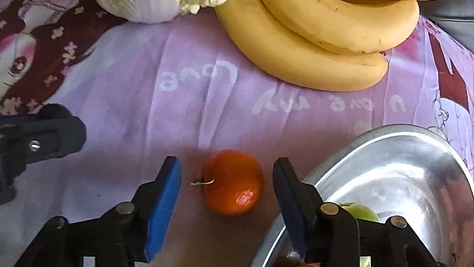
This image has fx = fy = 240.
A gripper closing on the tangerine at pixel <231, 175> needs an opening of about 3 cm.
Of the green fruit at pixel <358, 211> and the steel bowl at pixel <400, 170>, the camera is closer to the green fruit.
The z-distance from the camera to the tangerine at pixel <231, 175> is 12 cm.
